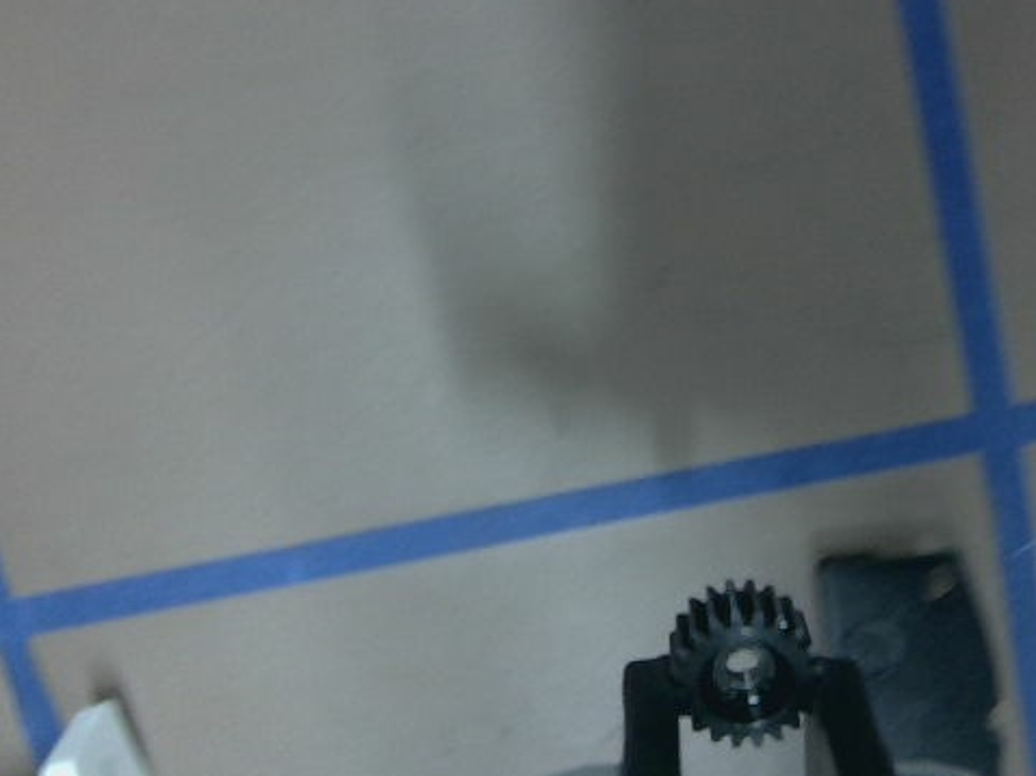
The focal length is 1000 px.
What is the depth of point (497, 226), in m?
0.225
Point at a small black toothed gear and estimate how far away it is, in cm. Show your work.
Location: (740, 644)
Opposite edges: (725, 586), (758, 741)
Size in the image = √((758 - 725)² + (741 - 586)²) = 158 px
True size ≈ 2.3 cm
Distance from the camera = focal length × true size / size in the image = 1000 × 2.3 / 158 = 14.6 cm
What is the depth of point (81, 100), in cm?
21.6
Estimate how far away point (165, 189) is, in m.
0.220
